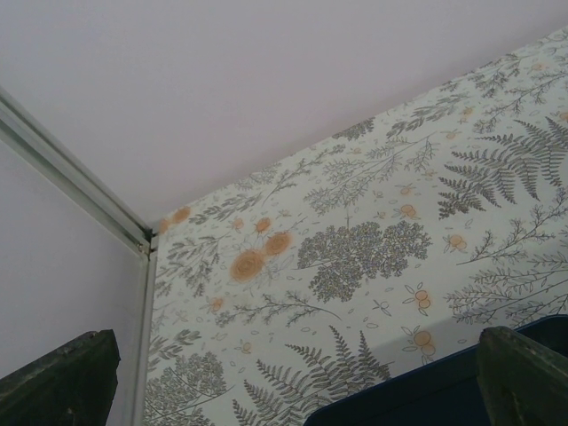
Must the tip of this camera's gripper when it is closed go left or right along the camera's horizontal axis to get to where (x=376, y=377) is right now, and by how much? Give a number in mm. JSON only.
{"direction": "right", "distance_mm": 67}

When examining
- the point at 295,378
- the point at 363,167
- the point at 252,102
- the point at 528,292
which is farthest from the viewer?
the point at 252,102

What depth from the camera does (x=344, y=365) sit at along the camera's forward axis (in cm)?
30.5

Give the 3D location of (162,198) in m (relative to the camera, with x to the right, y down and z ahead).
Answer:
(-0.170, -0.021, 0.542)

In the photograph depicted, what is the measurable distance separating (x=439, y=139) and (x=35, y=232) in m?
0.44

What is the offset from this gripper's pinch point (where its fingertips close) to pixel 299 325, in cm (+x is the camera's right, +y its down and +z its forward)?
(1.1, 6.6, 24.9)

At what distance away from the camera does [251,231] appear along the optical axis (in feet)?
1.47

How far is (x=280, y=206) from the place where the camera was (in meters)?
0.46

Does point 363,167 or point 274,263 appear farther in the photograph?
point 363,167

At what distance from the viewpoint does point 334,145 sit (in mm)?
491

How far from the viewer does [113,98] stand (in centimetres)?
44.2

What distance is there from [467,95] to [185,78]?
1.080 ft

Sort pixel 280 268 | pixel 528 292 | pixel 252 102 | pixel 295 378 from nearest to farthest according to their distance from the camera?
pixel 528 292, pixel 295 378, pixel 280 268, pixel 252 102

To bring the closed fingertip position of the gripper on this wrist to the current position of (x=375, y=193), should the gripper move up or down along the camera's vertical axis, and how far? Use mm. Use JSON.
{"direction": "up", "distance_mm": 55}

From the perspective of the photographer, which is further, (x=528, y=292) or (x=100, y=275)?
(x=100, y=275)

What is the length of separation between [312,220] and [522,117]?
9.53 inches

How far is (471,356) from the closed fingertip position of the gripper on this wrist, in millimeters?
181

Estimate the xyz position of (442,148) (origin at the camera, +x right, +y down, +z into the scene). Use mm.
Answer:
(171, -69, 410)

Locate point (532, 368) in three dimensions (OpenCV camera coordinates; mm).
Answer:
(47, 30, 72)

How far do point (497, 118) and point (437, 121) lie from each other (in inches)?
2.45

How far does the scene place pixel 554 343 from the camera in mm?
232

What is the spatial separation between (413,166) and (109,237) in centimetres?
39.2

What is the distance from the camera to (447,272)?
0.32 metres

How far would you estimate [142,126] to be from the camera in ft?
1.54

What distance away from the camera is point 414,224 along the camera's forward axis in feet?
1.20

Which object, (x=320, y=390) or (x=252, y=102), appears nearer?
(x=320, y=390)

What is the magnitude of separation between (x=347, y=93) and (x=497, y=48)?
19.5cm
